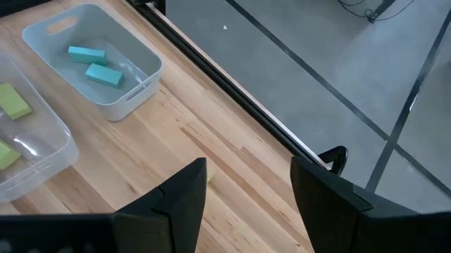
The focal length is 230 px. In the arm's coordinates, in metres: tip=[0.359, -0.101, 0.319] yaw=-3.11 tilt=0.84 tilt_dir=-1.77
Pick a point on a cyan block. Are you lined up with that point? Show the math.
Cyan block: at (102, 74)
Going straight down, the gripper lands at: (190, 216)
Offset right in the picture ≈ -0.191 m
Offset up in the picture ≈ 0.251 m
Picture right, in the arm's axes = (cos(yaw), sin(yaw)) = (cos(-3.11), sin(-3.11)) = (-1.000, -0.032)
Picture up, in the arm's axes = (-sin(yaw), cos(yaw)) = (0.032, -1.000)
Move = offset right × picture right + offset up × picture up = -0.191 × (-1.000, -0.032) + 0.251 × (0.032, -1.000) = (0.199, -0.245) m
Goal = tip + move = (0.359, -0.101) + (0.199, -0.245) = (0.558, -0.346) m
Length of the move = √(0.199² + (-0.245)²) = 0.316 m
Lined up (within 0.02 m)? 0.316 ≥ 0.02, so no
